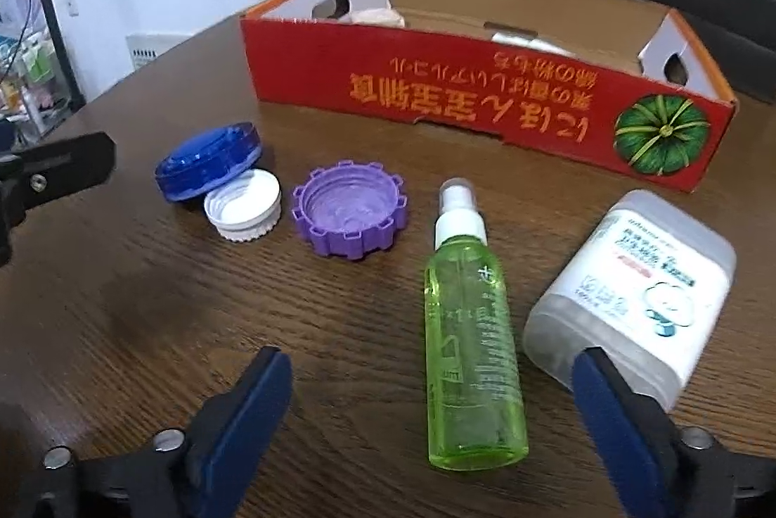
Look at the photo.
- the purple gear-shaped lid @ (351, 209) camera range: 8 inches.
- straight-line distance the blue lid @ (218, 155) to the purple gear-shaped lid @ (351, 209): 3 inches.
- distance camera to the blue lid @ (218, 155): 8 inches.
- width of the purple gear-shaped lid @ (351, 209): 2 inches.
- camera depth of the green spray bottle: 5 inches.
